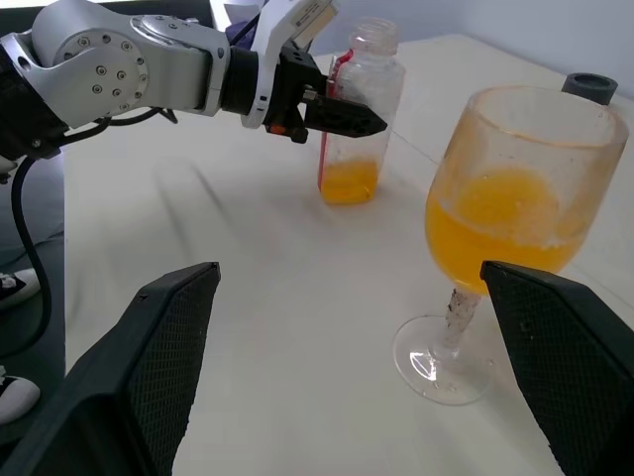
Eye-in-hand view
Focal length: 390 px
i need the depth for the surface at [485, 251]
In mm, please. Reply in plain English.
The surface at [485, 251] is at a depth of 164 millimeters.
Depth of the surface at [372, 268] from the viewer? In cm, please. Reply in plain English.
The range from the camera to the surface at [372, 268] is 30.8 centimeters.
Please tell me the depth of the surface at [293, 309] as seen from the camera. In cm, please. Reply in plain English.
The camera is separated from the surface at [293, 309] by 28.0 centimeters.
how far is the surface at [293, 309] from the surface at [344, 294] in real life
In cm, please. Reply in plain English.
The actual distance between the surface at [344, 294] and the surface at [293, 309] is close to 3.9 centimeters.
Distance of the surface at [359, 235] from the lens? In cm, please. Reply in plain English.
Seen from the camera, the surface at [359, 235] lies at a depth of 33.6 centimeters.
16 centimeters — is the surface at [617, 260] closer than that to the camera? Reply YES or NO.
NO
